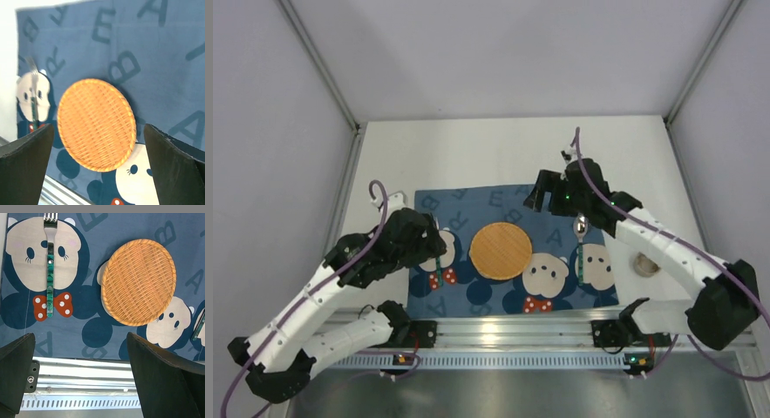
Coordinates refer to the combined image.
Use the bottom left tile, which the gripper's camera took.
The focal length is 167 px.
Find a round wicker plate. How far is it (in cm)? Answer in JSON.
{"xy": [139, 282], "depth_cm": 36.1}
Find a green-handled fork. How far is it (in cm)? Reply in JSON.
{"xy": [49, 277], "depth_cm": 30.5}
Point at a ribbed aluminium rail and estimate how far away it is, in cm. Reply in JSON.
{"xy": [85, 368], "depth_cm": 38.2}
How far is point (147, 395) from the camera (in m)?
0.103
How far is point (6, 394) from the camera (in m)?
0.093
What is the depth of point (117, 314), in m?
0.352
